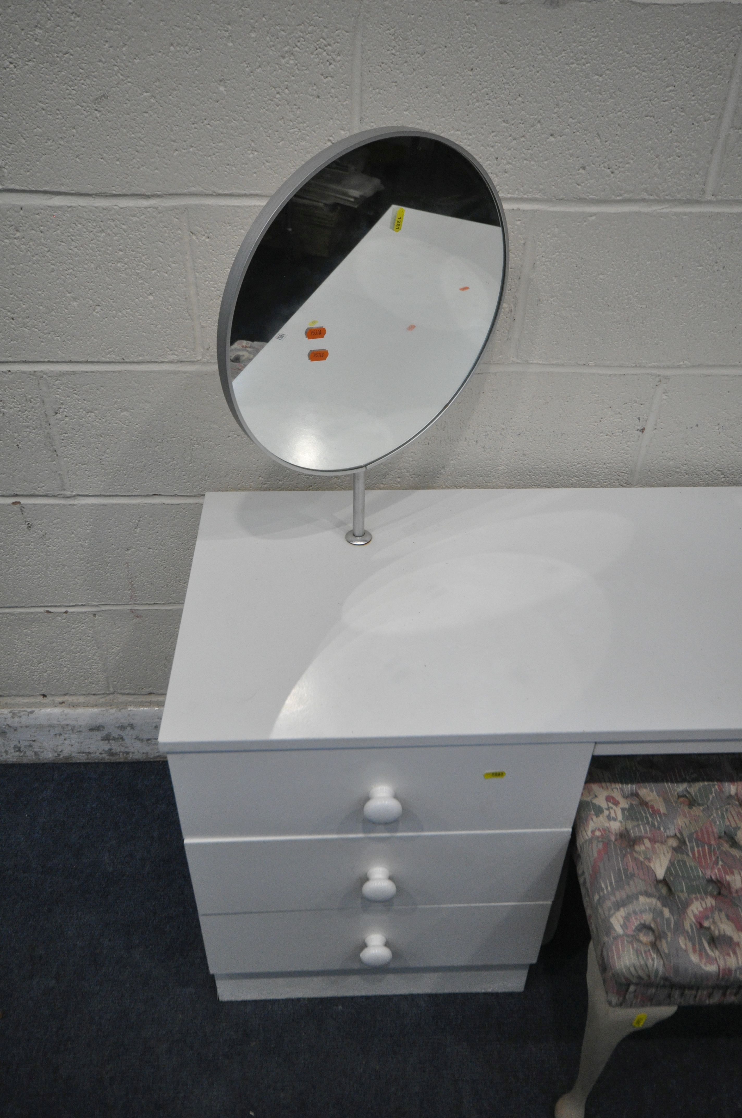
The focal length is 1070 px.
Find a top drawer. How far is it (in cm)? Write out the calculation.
Pixel: (357, 773)
Edge pixels: (175, 796), (581, 783)
Size in pixels = √((581 - 175)² + (796 - 783)²) = 406 px
Actual size ≈ 43.2 cm
Distance from the camera = focal length · actual size / size in pixels = 1070 · 43.2 / 406 = 113.9 cm
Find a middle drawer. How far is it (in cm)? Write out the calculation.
Pixel: (363, 853)
Edge pixels: (192, 876), (561, 863)
Size in pixels = √((561 - 192)² + (876 - 863)²) = 369 px
Actual size ≈ 41.9 cm
Distance from the camera = focal length · actual size / size in pixels = 1070 · 41.9 / 369 = 121.5 cm
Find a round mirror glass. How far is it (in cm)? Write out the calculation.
Pixel: (362, 300)
Edge pixels: (275, 457), (449, 142)
Size in pixels = √((449 - 275)² + (457 - 142)²) = 360 px
Actual size ≈ 38.1 cm
Distance from the camera = focal length · actual size / size in pixels = 1070 · 38.1 / 360 = 113.2 cm
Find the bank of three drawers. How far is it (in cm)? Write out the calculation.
Pixel: (330, 850)
Edge pixels: (189, 863), (568, 840)
Size in pixels = √((568 - 189)² + (863 - 840)²) = 380 px
Actual size ≈ 42.5 cm
Distance from the camera = focal length · actual size / size in pixels = 1070 · 42.5 / 380 = 119.7 cm
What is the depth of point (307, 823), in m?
1.170
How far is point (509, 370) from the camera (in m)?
1.355
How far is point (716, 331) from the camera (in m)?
1.341
